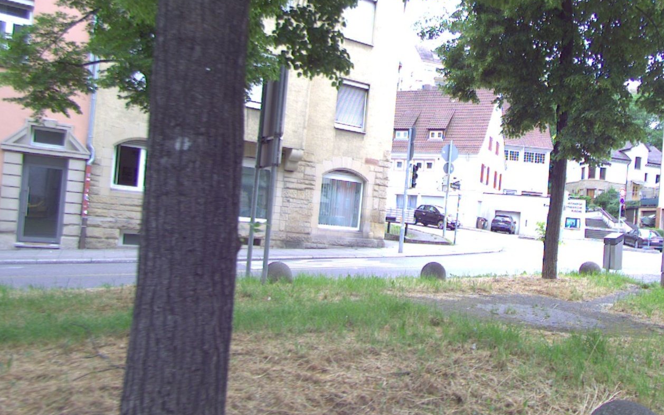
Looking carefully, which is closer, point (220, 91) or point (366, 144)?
point (220, 91)

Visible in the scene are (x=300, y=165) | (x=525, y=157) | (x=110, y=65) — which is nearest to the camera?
(x=110, y=65)

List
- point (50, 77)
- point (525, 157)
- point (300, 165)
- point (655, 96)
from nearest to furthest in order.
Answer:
point (50, 77)
point (655, 96)
point (300, 165)
point (525, 157)

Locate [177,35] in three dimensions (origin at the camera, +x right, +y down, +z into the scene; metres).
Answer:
(-0.70, -0.75, 2.50)

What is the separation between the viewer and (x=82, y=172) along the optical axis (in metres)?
16.1

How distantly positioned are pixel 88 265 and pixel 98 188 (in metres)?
5.08

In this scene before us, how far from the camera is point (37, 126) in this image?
15.9 m

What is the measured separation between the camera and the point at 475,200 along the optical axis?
44483 millimetres

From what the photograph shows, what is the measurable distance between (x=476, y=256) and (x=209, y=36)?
47.0ft

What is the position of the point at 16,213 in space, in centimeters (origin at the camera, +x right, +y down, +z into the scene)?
(-880, 18, 1578)

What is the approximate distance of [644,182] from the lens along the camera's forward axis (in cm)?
6505

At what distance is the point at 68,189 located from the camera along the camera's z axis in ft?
52.2

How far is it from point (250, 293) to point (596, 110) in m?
5.72

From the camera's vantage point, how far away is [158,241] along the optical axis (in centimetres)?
246

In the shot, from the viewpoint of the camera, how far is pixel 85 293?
243 inches

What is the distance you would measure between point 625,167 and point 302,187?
200 ft

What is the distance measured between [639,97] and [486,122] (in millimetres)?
39204

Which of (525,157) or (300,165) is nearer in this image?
(300,165)

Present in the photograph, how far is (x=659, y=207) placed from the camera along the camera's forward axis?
47.7 metres

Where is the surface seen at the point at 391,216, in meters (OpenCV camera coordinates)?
(3.04, 0.46, 26.04)

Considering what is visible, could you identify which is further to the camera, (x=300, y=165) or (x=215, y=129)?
(x=300, y=165)

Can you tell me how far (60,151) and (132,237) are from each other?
15.1 m

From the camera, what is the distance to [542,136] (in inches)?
2390
